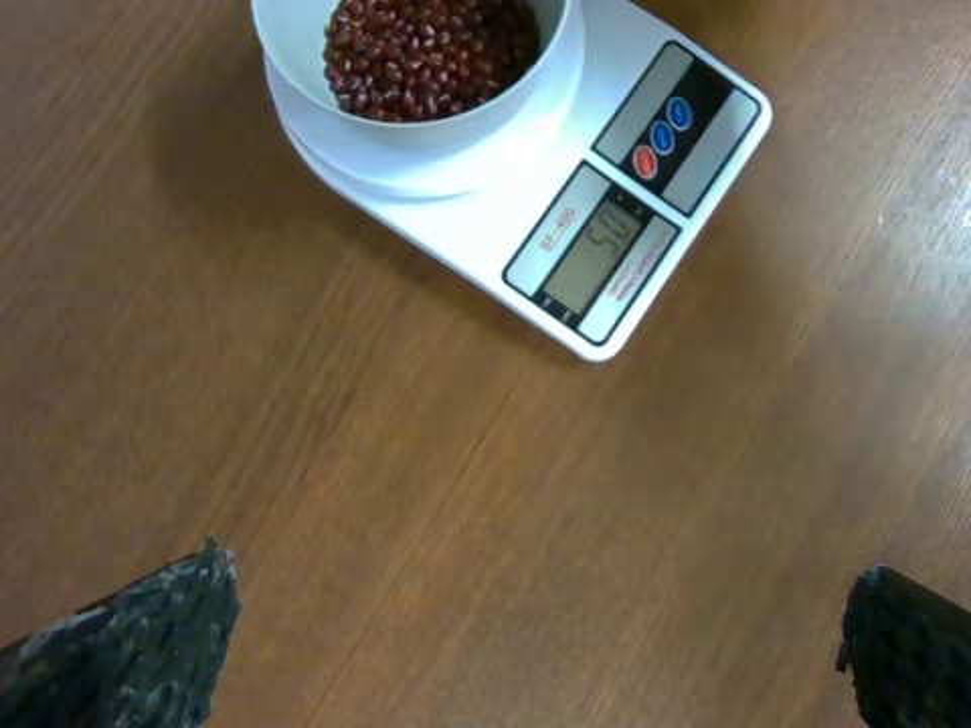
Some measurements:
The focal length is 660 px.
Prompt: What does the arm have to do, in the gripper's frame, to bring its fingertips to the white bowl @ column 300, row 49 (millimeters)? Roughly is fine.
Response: 101 millimetres to the left, 71 millimetres up, 221 millimetres forward.

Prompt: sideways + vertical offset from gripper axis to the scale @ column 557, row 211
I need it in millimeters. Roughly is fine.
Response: 3 millimetres to the right, 4 millimetres up.

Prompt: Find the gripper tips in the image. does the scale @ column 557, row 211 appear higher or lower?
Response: Higher.

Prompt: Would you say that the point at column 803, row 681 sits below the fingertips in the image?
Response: Yes.

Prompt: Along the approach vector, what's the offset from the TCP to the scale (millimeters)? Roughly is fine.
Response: ~225 millimetres.

